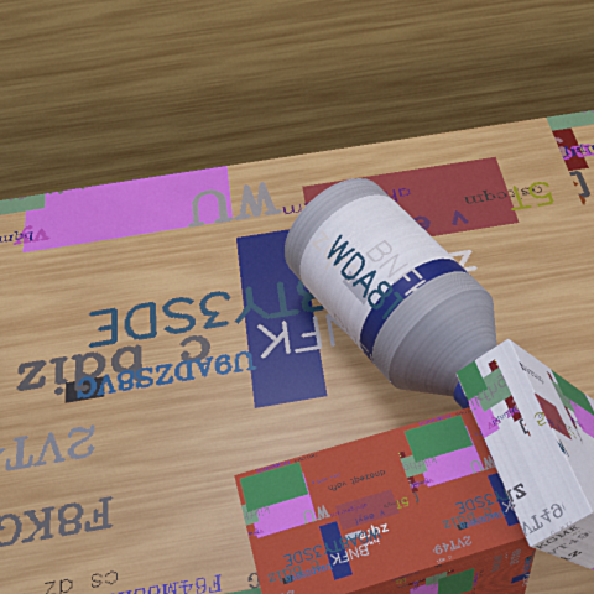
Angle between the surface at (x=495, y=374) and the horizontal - 33°
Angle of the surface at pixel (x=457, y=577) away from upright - 0°
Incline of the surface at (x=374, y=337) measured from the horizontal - 68°
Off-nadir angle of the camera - 38°
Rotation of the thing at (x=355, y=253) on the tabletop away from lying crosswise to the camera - 57°
